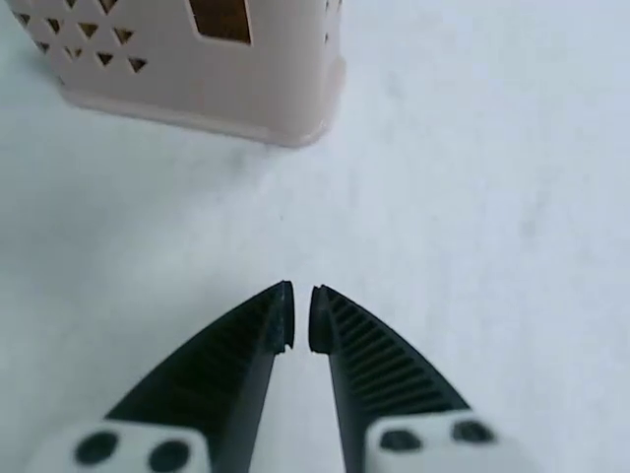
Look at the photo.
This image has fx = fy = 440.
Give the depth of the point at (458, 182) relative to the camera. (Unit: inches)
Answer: 8.2
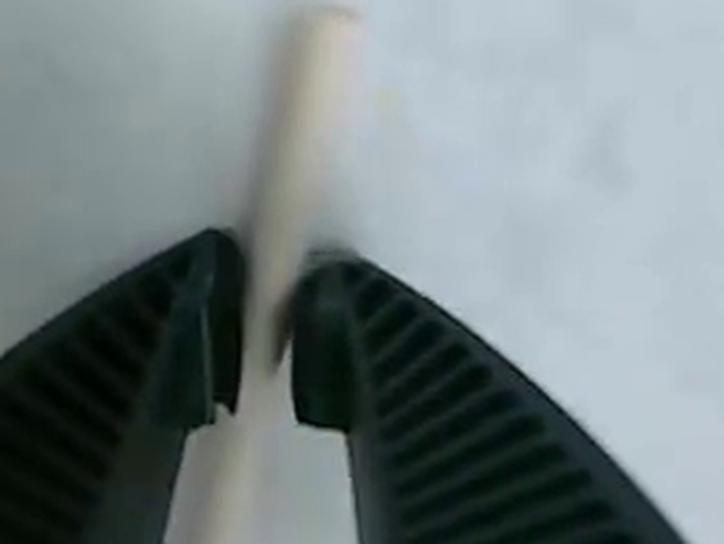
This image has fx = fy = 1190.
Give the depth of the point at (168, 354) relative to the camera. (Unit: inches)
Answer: 4.6
